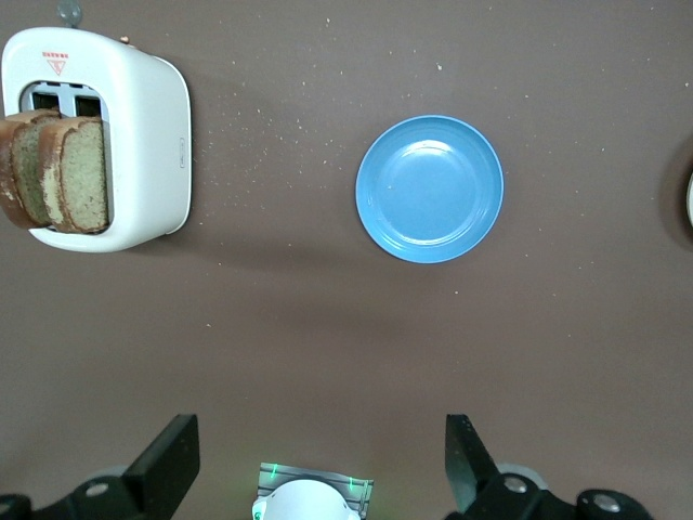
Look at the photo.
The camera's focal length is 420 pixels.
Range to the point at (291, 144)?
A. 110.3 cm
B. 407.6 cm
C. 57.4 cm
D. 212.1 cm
C.

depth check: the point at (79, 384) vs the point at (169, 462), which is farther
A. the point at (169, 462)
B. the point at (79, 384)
B.

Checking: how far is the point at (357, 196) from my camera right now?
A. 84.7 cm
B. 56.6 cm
B.

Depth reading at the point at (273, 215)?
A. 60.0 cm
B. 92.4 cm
A.

